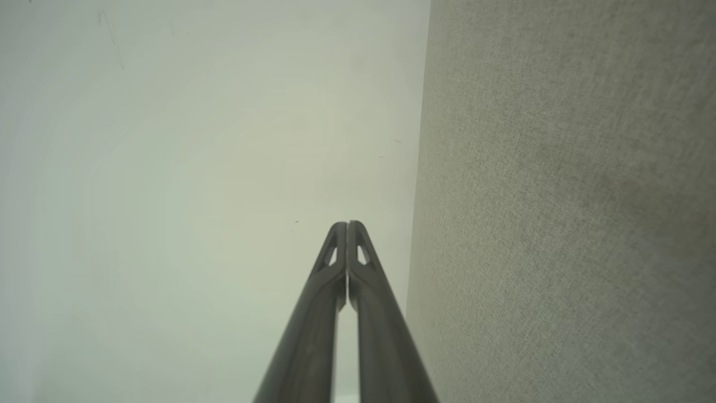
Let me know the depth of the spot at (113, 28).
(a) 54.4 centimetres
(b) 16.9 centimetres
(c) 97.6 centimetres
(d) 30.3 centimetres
d
